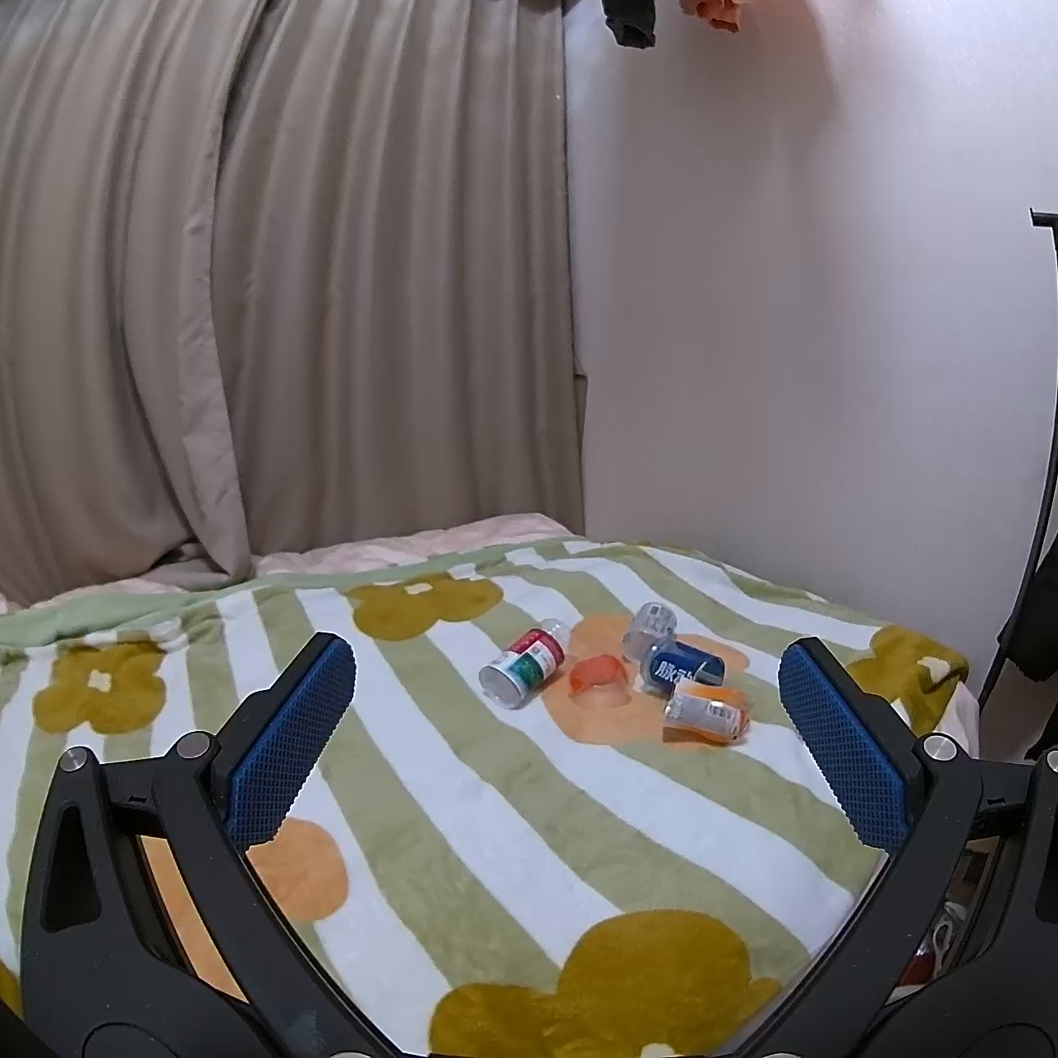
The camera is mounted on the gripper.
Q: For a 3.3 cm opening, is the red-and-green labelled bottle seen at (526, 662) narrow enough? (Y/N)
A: N
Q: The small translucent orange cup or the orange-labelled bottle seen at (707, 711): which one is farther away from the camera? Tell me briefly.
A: Probably the small translucent orange cup.
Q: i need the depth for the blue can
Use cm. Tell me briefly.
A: The depth is 54.3 cm.
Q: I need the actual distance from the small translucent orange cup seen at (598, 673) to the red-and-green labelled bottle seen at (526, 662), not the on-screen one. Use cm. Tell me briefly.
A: Around 9.3 cm, point to point.
